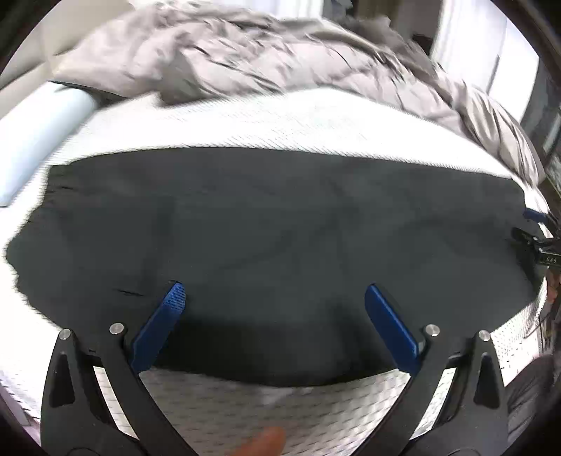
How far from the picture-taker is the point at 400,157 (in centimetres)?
33.2

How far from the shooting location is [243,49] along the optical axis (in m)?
0.504

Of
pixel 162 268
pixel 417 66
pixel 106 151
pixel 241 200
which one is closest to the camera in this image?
pixel 162 268

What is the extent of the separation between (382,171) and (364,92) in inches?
17.30

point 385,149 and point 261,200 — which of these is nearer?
point 261,200

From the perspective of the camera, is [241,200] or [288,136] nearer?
[241,200]

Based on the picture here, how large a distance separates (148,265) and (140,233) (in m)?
0.033

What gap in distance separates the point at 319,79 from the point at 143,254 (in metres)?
0.636

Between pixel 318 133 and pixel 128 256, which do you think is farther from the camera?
pixel 318 133

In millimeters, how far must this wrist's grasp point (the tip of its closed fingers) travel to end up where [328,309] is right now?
42

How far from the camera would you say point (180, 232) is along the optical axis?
16.0cm

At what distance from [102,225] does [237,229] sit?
0.131 meters

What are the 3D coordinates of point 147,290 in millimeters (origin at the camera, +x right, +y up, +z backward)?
(-87, -47, -124)

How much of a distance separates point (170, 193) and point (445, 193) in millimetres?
365

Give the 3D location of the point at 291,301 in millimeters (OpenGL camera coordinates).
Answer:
(11, -51, -132)

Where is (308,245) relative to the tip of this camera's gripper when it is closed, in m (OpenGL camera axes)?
(0.027, 0.017, -0.034)

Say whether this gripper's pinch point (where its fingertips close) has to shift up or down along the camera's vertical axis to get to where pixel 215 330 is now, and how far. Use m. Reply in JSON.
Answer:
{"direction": "down", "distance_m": 0.030}

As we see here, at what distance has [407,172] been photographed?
27.3cm

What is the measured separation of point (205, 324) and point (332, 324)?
79mm

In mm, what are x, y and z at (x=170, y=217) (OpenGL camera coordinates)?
(-88, 4, -169)

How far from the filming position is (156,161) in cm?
22.1

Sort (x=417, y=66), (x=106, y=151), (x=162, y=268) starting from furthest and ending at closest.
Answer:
(x=417, y=66) → (x=106, y=151) → (x=162, y=268)

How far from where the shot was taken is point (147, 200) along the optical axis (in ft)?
0.587

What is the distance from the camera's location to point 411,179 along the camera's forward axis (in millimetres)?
261

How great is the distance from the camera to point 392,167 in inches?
10.72

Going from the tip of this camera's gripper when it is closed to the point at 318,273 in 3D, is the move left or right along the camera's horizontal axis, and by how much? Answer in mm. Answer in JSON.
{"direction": "right", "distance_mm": 32}

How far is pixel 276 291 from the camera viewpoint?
0.136m
